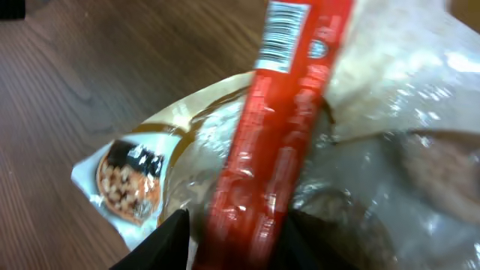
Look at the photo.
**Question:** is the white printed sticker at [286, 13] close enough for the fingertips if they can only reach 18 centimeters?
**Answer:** yep

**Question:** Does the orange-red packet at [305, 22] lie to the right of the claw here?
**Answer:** yep

